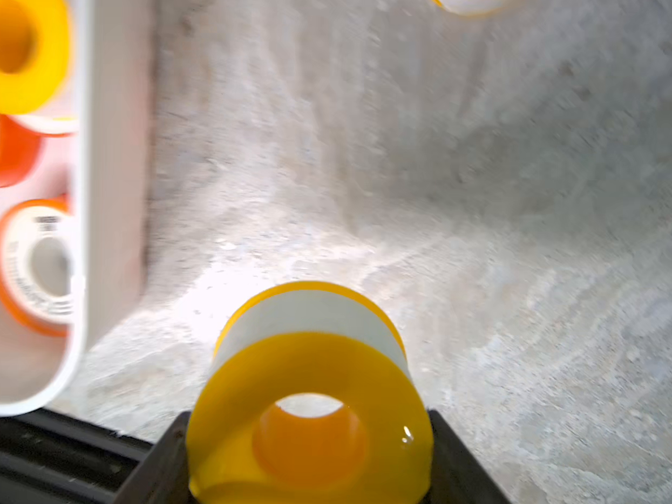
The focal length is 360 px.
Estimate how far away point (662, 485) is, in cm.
19.7
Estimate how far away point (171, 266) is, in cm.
21.0
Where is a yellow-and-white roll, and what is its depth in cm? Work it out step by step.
Location: (309, 352)
Edge pixels: (190, 420), (422, 403)
Span in pixels = √((422 − 190)² + (420 − 403)²) = 233 px
Actual span ≈ 5.2 cm
Distance from the camera = focal length × actual span ÷ span in pixels = 360 × 5.2 ÷ 233 = 8.0 cm
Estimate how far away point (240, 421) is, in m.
0.081
